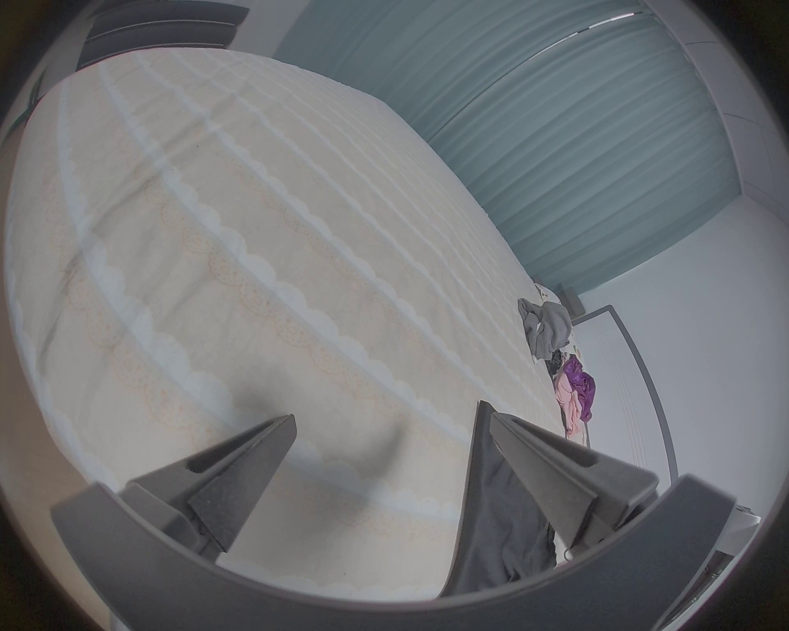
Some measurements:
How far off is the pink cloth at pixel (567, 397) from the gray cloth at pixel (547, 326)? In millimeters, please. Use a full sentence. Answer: In the real scene, the gray cloth at pixel (547, 326) and the pink cloth at pixel (567, 397) are separated by 285 millimeters, point to point.
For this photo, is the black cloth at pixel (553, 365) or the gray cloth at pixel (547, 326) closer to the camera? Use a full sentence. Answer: Between the gray cloth at pixel (547, 326) and the black cloth at pixel (553, 365), the nearer to the camera turns out to be the gray cloth.
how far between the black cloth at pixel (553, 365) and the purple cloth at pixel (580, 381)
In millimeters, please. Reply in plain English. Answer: Straight-line distance, the black cloth at pixel (553, 365) to the purple cloth at pixel (580, 381): 112 millimeters.
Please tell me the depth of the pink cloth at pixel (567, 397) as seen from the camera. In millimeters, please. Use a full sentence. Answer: From where the picture was taken, the pink cloth at pixel (567, 397) is about 552 millimeters away.
